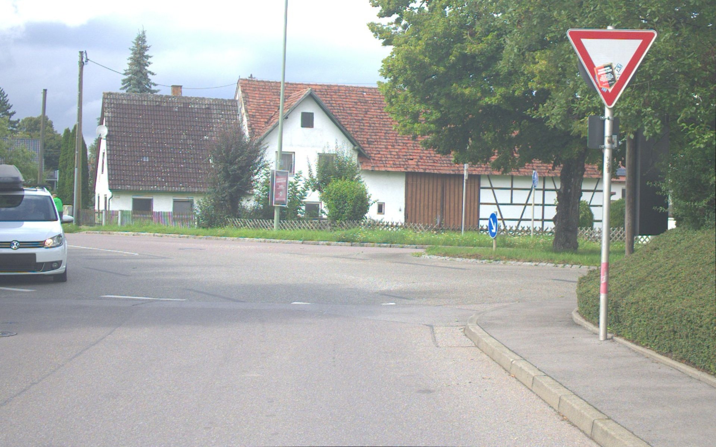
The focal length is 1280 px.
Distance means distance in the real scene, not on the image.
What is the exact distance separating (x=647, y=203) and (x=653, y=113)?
1.89m

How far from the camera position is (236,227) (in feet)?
146

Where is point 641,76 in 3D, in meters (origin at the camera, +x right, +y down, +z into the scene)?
(2.71, -1.34, 12.10)

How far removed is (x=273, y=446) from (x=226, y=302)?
10418 millimetres

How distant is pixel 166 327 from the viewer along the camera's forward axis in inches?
580

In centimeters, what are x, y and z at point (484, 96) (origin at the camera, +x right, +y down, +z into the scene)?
(293, -277, 2898)

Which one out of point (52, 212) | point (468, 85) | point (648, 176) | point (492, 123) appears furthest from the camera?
point (492, 123)

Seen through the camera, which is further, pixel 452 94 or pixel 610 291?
pixel 452 94

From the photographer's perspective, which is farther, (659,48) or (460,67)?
(460,67)

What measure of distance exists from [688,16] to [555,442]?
7024 mm

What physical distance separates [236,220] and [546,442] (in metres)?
44.9

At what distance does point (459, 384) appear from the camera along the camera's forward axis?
10480mm

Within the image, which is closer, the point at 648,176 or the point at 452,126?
the point at 648,176

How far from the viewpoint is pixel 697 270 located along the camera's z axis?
1173 cm

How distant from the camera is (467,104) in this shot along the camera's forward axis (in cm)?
2948

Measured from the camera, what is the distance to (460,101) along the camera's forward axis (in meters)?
29.3

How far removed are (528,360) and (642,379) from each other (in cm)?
147

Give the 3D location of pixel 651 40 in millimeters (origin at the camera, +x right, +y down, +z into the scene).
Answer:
(2791, -1678, 12068)

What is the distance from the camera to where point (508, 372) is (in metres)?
11.2

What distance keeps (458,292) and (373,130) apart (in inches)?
1968

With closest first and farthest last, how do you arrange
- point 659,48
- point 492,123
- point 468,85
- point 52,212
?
point 659,48 → point 52,212 → point 468,85 → point 492,123

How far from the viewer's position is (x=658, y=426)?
7971mm

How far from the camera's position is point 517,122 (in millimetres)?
31034
